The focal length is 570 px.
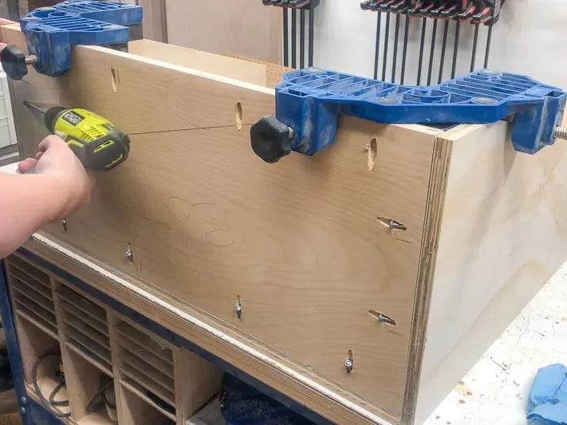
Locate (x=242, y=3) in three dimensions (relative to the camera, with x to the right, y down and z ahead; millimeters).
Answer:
(-134, -686, 1886)

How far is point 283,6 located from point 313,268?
1125 mm

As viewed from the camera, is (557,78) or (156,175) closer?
(156,175)

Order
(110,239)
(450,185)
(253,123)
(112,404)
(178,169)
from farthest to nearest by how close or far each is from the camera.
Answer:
1. (112,404)
2. (110,239)
3. (178,169)
4. (253,123)
5. (450,185)

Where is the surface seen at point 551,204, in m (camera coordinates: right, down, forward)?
(0.39, -0.01, 0.84)

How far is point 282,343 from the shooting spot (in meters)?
0.75

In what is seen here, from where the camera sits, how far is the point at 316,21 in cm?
169

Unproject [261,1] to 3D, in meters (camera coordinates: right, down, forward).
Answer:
(-0.07, -0.64, 1.74)

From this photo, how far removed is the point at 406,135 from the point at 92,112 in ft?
1.64

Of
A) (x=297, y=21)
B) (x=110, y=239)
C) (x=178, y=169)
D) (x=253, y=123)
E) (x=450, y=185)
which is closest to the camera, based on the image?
(x=450, y=185)

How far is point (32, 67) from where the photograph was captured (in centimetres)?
89

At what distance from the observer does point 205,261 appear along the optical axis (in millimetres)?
791

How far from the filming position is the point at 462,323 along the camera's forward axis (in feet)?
2.29

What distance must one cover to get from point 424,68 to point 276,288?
3.43ft

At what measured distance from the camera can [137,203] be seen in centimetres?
85

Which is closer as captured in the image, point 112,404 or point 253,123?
point 253,123

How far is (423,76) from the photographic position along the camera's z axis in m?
1.58

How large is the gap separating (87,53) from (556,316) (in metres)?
0.80

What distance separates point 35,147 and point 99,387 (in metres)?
0.58

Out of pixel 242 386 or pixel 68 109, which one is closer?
pixel 68 109

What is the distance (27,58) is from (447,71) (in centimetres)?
107

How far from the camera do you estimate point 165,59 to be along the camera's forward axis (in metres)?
1.01

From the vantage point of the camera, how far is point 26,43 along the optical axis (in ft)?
2.85
